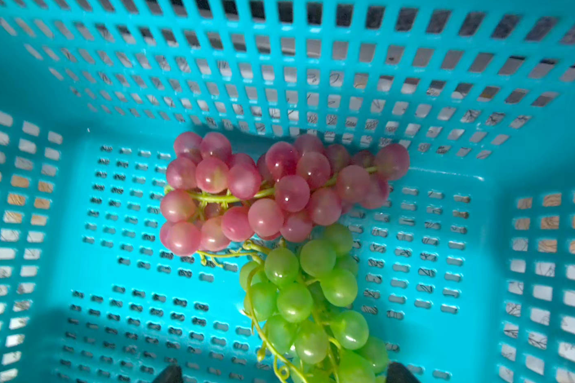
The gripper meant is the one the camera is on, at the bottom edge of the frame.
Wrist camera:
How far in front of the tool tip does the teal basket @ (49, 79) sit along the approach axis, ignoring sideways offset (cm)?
11.0 centimetres
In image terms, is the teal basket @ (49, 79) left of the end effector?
yes
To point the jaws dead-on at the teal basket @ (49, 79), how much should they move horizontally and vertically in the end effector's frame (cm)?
13.3 centimetres to the left, then 8.7 centimetres up
